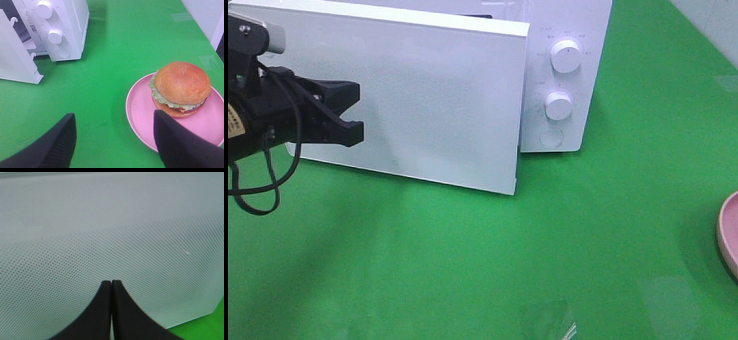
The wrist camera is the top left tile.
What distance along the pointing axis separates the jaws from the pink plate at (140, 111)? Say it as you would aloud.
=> Ten inches
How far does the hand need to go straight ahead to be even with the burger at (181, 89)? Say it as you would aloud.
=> Eight inches
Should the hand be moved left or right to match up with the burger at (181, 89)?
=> Right
